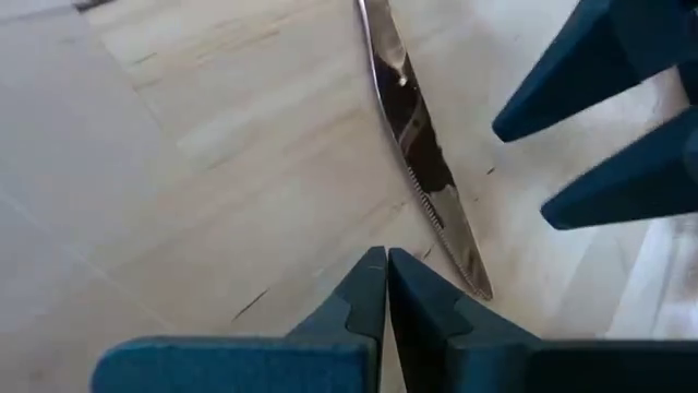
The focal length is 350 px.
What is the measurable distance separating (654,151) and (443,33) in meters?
0.085

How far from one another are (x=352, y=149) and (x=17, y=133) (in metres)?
0.078

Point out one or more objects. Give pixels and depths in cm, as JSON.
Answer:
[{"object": "gold-toned knife", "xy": [420, 153], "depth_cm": 12.5}]

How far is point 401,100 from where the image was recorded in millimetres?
122

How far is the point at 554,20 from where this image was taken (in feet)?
0.645

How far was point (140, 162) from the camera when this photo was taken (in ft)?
0.256

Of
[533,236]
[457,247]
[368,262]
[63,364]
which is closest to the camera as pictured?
[63,364]

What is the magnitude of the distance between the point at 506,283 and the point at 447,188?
50mm

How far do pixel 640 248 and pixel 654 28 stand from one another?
15.3cm

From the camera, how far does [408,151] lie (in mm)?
122

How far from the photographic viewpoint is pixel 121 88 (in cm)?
7.9

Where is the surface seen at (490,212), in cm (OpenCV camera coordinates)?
(5.7, 0.5, 14.4)

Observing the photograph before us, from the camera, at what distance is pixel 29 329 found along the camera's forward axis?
0.065m

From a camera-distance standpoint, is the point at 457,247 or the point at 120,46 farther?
the point at 457,247

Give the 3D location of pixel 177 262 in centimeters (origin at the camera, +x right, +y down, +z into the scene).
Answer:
(-3.9, 1.4, 7.9)

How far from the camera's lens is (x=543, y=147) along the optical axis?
17.3 centimetres

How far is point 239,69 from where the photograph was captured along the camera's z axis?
0.305ft

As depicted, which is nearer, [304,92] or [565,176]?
[304,92]
